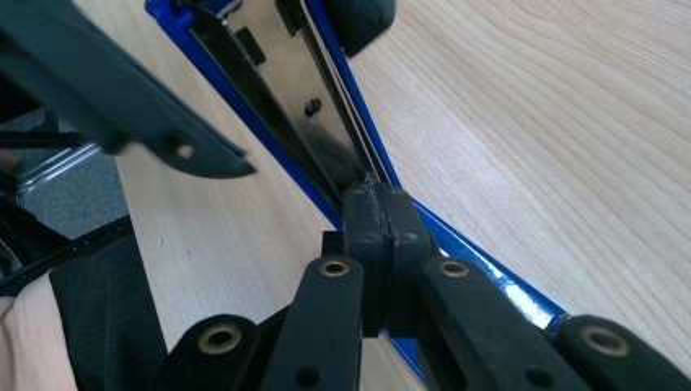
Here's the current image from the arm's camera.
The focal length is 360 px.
Which one's nearer, the point at <390, 108> or the point at <167, 75>? Answer: The point at <390, 108>
Which one's nearer, the point at <83, 160> or the point at <194, 294>? Answer: The point at <194, 294>
Which one's nearer, the point at <678, 178> or the point at <665, 352>? Answer: The point at <665, 352>
Give me the depth of the point at <536, 240>. Answer in centimeters. Answer: 15.0 cm
How far is the point at <83, 160> to the point at <536, 240> (centimeters)? Answer: 136.1 cm
